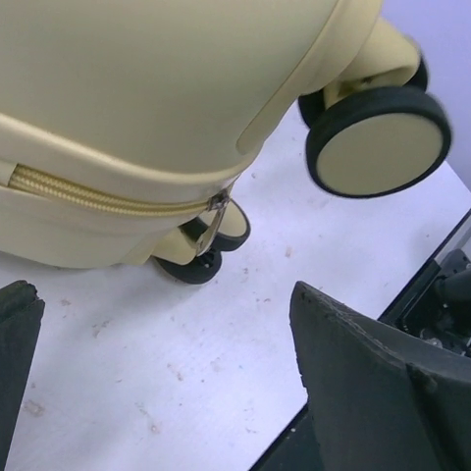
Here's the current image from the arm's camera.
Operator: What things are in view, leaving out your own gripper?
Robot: A cream suitcase with wheels, a scuffed white surface, and some black equipment
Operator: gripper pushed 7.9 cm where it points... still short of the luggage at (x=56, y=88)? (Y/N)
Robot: N
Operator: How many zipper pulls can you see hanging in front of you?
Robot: I can see one zipper pull.
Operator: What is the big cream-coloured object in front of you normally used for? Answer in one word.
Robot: Travel
